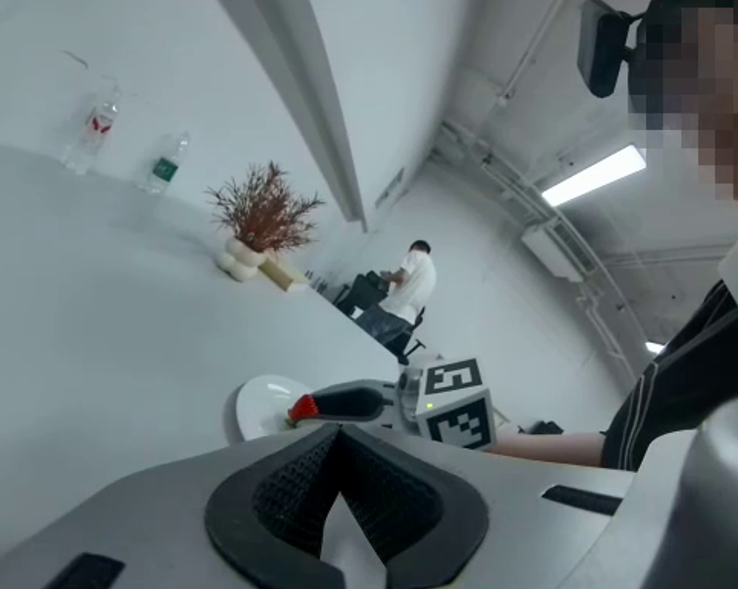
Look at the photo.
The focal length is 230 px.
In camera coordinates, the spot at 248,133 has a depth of 73.8 centimetres.
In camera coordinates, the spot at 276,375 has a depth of 27.4 centimetres.
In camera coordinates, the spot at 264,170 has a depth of 96.2 centimetres.
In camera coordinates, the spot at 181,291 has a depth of 28.2 centimetres.
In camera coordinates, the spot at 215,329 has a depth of 27.6 centimetres.
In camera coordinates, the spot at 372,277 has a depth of 302.4 centimetres.
